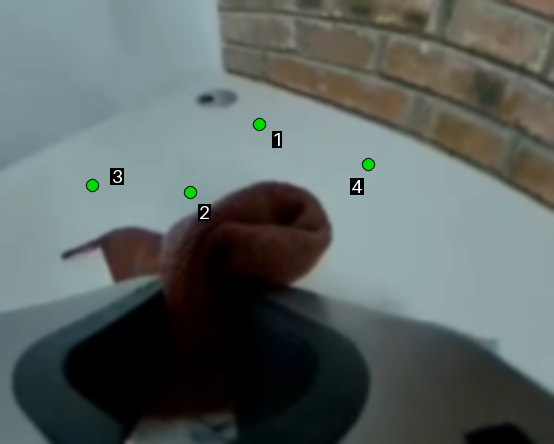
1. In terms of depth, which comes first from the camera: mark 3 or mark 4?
mark 3
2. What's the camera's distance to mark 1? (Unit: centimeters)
approximately 35.4 cm
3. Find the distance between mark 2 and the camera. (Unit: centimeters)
approximately 26.7 cm
